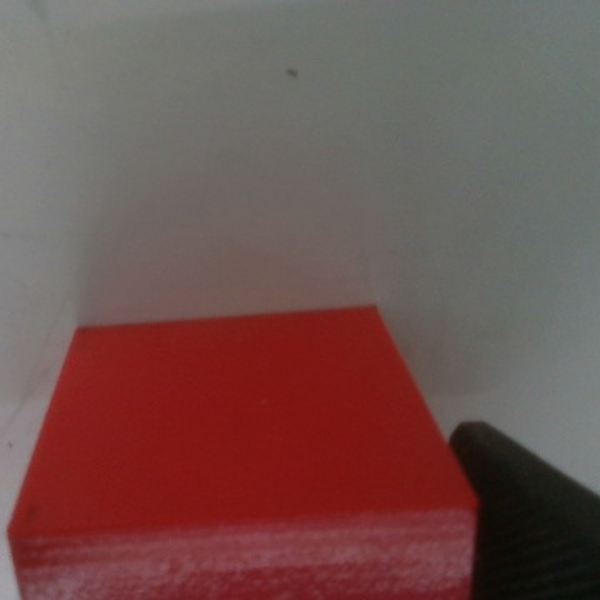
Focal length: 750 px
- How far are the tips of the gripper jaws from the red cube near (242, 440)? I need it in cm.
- ~2.1 cm
